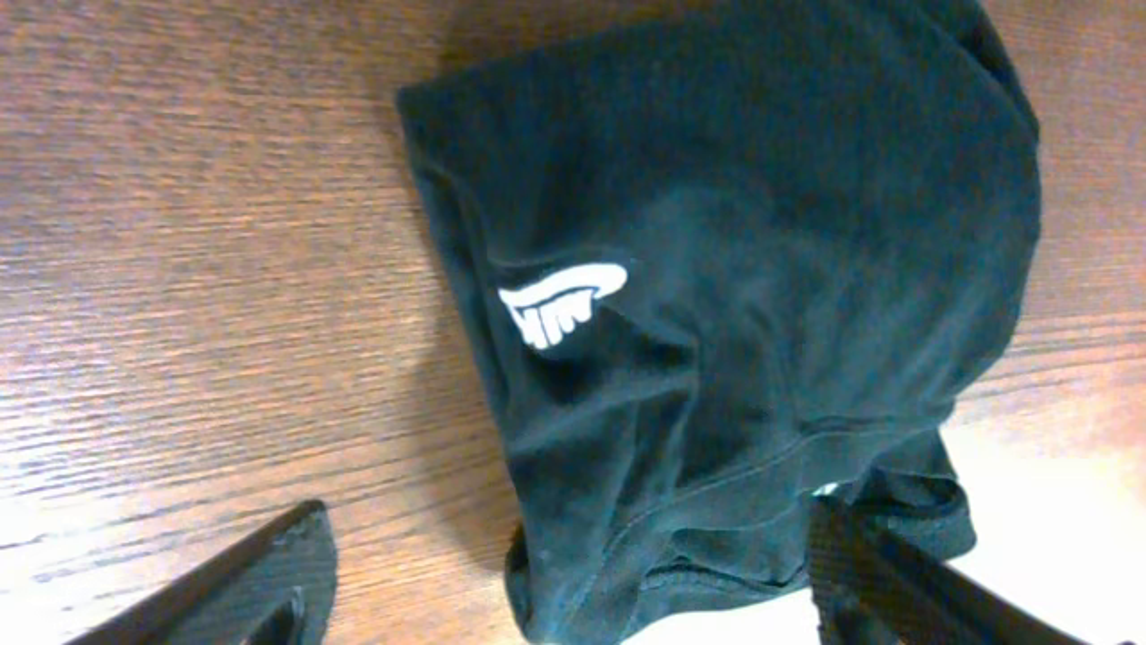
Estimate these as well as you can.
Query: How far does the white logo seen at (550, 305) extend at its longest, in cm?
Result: 2.3
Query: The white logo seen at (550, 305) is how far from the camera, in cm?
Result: 12.1
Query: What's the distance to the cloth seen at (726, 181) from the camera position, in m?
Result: 0.119
